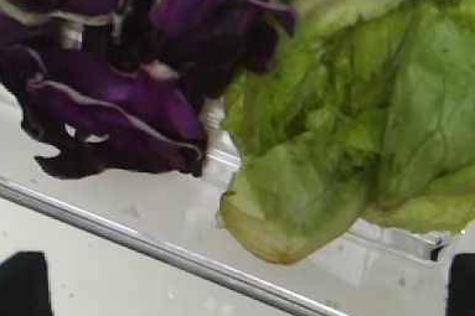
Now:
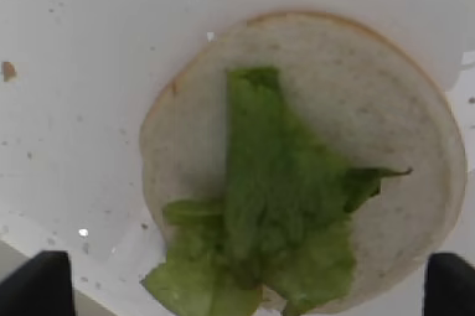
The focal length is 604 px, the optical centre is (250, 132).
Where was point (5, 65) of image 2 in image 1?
out of view
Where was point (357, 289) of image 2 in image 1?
out of view
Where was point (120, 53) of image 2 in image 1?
out of view
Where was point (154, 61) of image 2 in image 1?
out of view
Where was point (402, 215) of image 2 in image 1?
out of view
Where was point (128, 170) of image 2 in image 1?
out of view
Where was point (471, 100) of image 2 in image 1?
out of view
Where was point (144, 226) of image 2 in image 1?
out of view
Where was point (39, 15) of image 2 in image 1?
out of view
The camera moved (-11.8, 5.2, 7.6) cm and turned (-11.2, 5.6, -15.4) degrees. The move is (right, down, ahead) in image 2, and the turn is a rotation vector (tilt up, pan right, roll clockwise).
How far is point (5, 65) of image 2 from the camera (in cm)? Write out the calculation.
Match in image 1: out of view, so can't triangulate
Depth by eye ≈ 19.4 cm
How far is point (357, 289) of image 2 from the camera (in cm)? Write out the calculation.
Match in image 1: out of view, so can't triangulate
Depth by eye ≈ 19.1 cm
